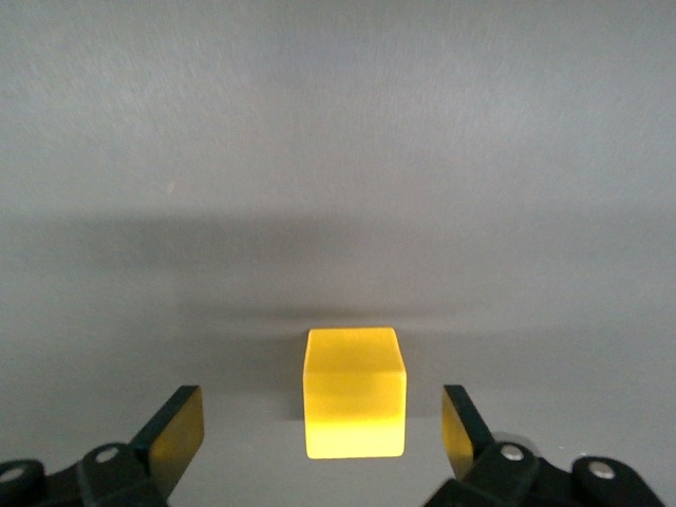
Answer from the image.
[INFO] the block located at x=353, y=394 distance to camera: 192 mm
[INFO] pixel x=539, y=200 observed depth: 225 mm
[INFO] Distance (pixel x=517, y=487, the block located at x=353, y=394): 107 mm
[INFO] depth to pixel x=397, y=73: 207 mm
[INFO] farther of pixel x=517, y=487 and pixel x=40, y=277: pixel x=40, y=277
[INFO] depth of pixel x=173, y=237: 225 mm
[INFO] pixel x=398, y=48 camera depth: 204 mm
